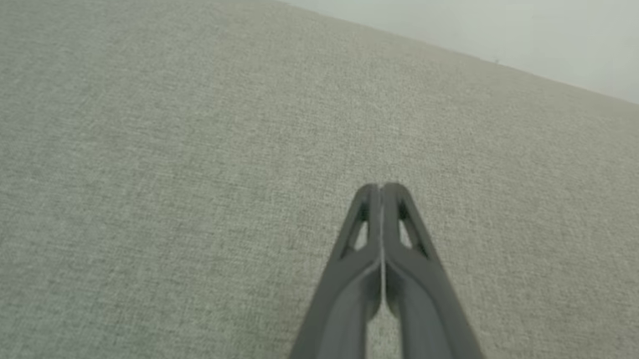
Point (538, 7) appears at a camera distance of 53.3 centimeters.
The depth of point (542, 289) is 17.4 centimeters.
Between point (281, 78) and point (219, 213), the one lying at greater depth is point (281, 78).
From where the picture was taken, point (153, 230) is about 16.7 centimeters away.
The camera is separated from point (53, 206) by 16.8 centimeters.
